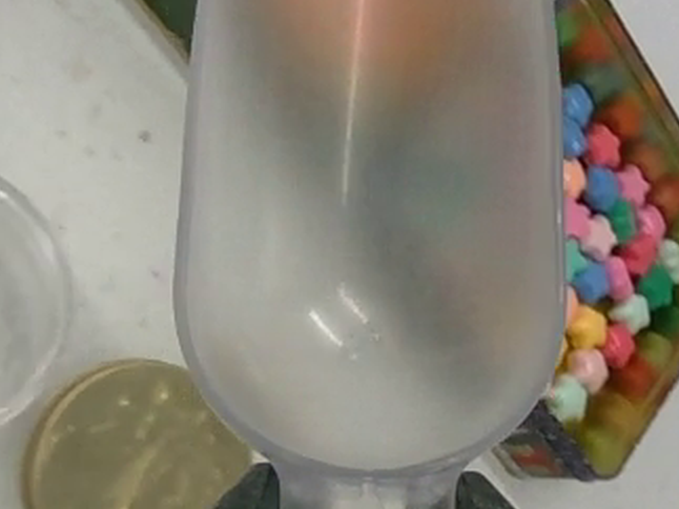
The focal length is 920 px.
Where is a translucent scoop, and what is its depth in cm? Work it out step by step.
Position in the image: (371, 282)
Edges: (190, 365), (551, 365)
Apparent size = 551 − 190 = 361 px
Real size ≈ 5.1 cm
Distance = focal length × real size ÷ apparent size = 920 × 5.1 ÷ 361 = 13.0 cm
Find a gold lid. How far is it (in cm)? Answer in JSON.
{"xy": [135, 459], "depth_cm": 32.5}
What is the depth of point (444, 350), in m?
0.128
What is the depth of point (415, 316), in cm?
12.8
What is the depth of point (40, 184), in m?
0.324
